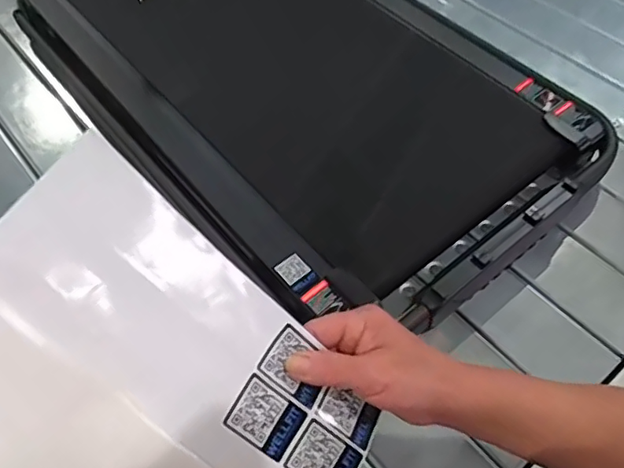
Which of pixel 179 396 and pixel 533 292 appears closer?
pixel 179 396

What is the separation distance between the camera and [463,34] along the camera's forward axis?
0.892 m

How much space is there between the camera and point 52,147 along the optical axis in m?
0.913

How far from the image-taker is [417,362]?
34.2cm

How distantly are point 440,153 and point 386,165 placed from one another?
102mm

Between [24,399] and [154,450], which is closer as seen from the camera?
[24,399]

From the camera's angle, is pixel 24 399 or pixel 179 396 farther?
pixel 179 396

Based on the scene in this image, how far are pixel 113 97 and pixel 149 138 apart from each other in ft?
0.374

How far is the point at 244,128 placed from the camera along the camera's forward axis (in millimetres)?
1019

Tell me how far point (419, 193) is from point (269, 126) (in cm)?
29.5

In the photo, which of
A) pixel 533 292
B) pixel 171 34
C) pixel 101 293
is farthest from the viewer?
pixel 171 34

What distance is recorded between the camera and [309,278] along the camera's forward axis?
0.649 meters

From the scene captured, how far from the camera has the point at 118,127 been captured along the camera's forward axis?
2.796ft

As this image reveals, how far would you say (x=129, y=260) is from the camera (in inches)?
11.70

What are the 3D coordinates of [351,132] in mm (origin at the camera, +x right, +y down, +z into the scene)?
(66, -166, 915)

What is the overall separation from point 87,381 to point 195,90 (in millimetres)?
816

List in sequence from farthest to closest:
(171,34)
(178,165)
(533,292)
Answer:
(171,34) → (178,165) → (533,292)

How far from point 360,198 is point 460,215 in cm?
17.7

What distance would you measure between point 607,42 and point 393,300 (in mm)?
676

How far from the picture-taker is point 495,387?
0.354 m

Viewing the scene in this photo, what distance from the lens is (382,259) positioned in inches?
39.60

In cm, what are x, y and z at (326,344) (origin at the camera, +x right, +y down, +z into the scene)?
(1.0, 7.2, 36.3)

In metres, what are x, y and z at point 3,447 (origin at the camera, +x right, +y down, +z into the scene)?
(-0.135, 0.094, 0.251)
